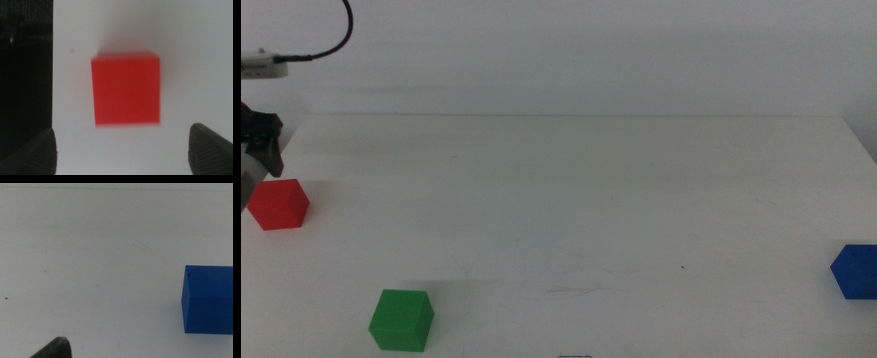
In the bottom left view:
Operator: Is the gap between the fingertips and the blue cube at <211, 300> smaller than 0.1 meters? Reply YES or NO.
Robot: NO
